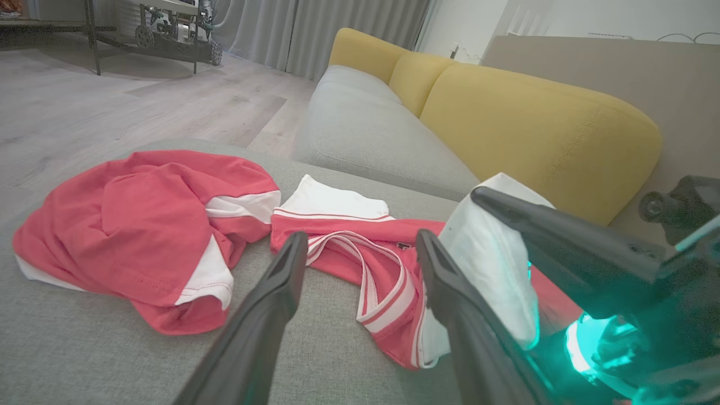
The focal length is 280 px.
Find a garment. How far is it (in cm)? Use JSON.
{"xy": [136, 234], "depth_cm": 19.0}
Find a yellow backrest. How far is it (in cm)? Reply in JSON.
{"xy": [541, 130], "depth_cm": 70.7}
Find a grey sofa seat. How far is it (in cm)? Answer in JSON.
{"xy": [83, 355], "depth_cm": 16.3}
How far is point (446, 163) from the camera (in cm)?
80.2
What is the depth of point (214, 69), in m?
2.242
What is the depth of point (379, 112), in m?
1.061
